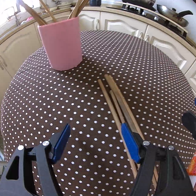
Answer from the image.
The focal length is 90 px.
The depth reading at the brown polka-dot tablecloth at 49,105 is 145mm.
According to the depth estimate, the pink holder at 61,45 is 136mm from the camera.
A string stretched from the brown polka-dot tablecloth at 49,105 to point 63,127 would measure 47mm.
